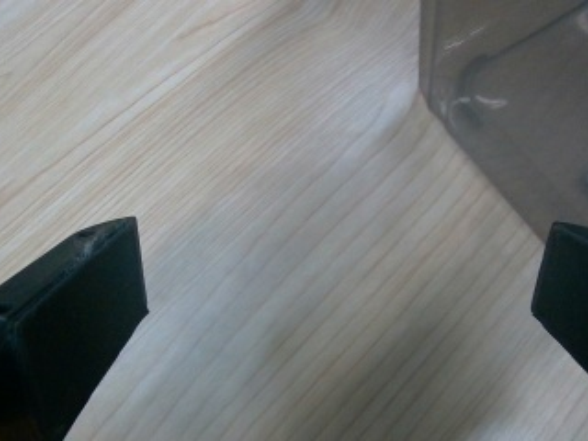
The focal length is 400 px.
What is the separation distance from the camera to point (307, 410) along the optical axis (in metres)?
0.126

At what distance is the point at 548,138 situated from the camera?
0.141 m

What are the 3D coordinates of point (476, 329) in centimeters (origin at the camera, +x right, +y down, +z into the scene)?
(5.8, 3.5, 12.5)

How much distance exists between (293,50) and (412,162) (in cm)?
7.3

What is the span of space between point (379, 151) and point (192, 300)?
88mm

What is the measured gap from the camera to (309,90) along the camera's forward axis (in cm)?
16.5

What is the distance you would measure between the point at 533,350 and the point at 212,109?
147 millimetres

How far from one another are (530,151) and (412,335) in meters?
0.078

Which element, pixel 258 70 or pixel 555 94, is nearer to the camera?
pixel 555 94

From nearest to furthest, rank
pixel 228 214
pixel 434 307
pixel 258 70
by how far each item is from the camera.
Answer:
1. pixel 434 307
2. pixel 228 214
3. pixel 258 70

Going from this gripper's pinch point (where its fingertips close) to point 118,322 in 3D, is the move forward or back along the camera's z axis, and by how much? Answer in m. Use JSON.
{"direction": "back", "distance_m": 0.037}

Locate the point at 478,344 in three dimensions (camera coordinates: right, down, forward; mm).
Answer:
(58, 39, 123)

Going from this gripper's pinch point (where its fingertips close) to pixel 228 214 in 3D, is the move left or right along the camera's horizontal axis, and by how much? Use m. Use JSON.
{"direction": "left", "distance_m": 0.036}

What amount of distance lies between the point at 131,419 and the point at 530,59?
0.196 meters

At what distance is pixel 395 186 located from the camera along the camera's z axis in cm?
14.5

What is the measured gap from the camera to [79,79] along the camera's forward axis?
0.188 metres

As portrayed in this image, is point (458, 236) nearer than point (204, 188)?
Yes

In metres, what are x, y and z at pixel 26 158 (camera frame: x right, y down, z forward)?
(-0.119, -0.027, 0.178)

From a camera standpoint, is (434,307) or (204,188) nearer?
(434,307)

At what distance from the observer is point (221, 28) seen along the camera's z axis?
0.184 meters

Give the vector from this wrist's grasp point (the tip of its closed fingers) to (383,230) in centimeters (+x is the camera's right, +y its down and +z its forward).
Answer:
(2.0, -0.4, 2.7)

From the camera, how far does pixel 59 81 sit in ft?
0.624

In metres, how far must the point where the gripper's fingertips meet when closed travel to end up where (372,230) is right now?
0.032

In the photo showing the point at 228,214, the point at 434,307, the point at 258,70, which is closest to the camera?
the point at 434,307

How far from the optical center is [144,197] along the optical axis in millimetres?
161

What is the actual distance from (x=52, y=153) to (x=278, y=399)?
14.2cm

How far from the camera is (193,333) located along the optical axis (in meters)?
0.140
